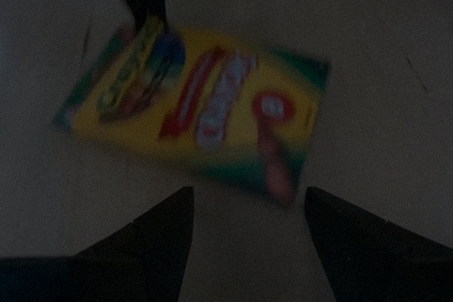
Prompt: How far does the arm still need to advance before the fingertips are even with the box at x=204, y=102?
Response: 1.6cm

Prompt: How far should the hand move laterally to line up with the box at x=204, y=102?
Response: Left: 2.0cm

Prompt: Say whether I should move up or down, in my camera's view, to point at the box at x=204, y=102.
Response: Up

